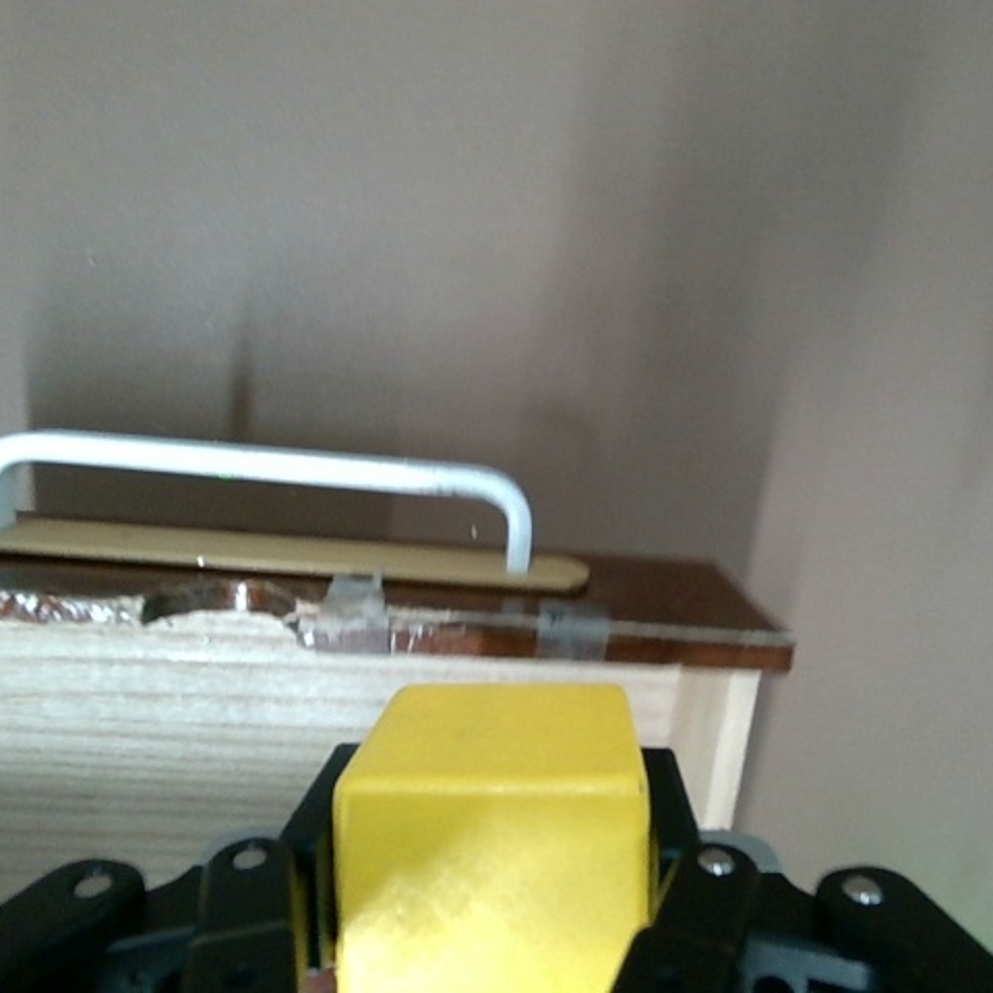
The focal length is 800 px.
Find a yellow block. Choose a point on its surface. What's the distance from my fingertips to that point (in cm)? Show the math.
Where the fingertips would meet: pixel (508, 791), depth ≈ 16.4 cm
Yellow block: pixel (489, 801), depth ≈ 12.2 cm
Forward = object depth − fingertip depth = 12.2 − 16.4 = -4.2 cm
Right of the fingertips ≈ 0.0 cm
Down from the fingertips ≈ -1.4 cm
Total distance = √(forward² + right² + down²) = √((-4.2)² + 0.0² + (-1.4)²) = 4.4 cm
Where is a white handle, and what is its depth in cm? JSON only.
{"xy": [334, 470], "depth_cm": 24.3}
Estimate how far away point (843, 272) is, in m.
0.394
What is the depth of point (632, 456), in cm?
40.8
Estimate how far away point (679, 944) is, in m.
0.091
